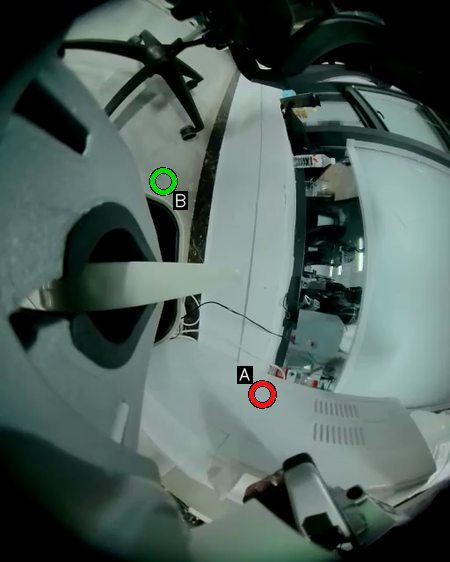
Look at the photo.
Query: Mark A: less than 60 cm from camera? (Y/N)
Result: Y.
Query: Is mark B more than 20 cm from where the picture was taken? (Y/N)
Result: Y.
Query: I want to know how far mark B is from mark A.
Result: 74.2 cm.
